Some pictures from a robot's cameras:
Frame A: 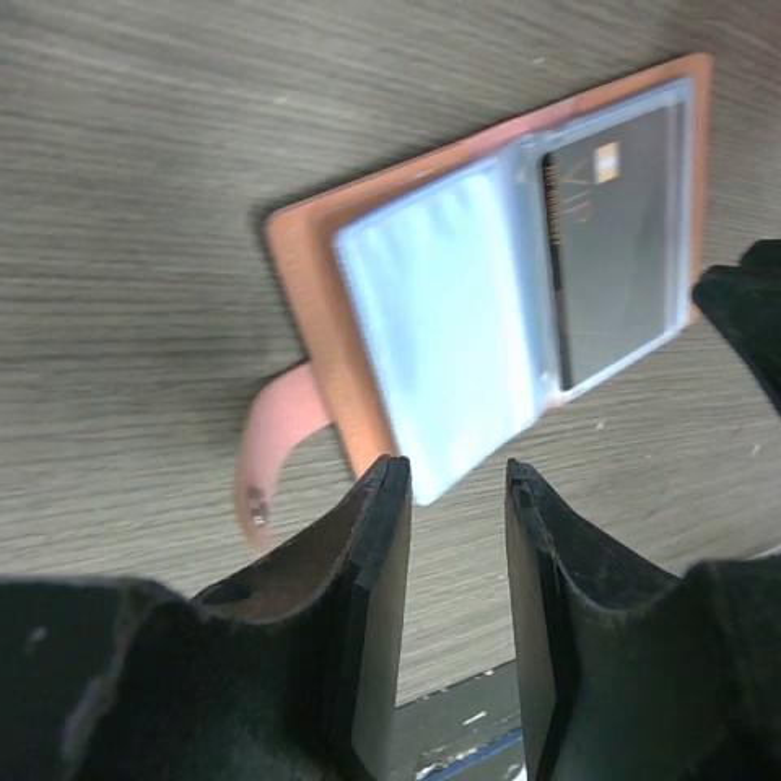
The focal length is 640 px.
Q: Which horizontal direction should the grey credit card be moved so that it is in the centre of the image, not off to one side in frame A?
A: left
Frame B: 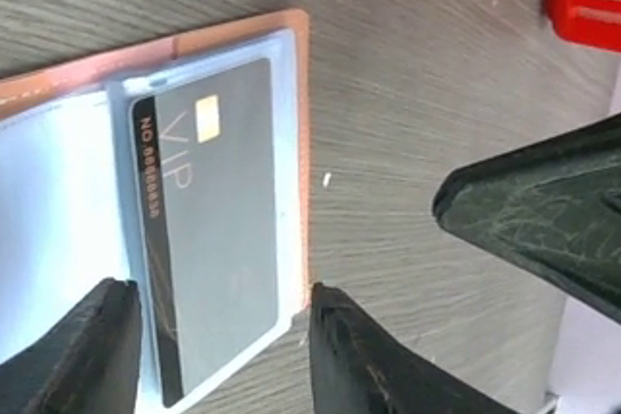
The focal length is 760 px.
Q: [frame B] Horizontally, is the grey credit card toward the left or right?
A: left
